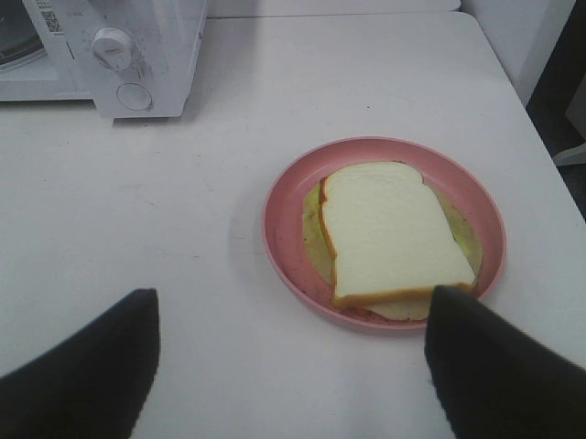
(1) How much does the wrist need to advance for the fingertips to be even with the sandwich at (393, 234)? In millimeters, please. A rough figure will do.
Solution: 232 millimetres in the pointing direction.
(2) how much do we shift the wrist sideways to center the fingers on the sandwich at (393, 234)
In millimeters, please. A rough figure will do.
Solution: Probably 86 millimetres right.
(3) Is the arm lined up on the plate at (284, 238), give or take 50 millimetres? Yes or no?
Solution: no
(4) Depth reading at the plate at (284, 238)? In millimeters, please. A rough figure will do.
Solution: Roughly 425 millimetres.
